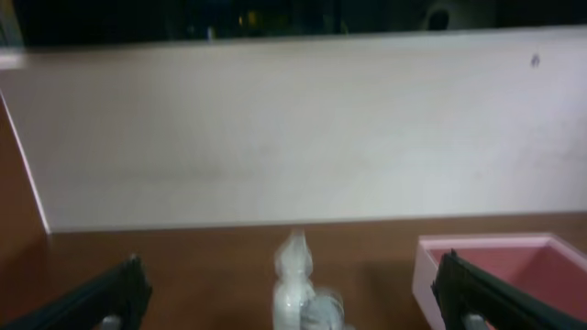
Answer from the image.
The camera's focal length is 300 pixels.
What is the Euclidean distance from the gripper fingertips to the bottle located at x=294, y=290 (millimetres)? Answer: 199 millimetres.
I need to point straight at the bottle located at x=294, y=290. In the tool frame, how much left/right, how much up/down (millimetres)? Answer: 1 millimetre right / 154 millimetres down.
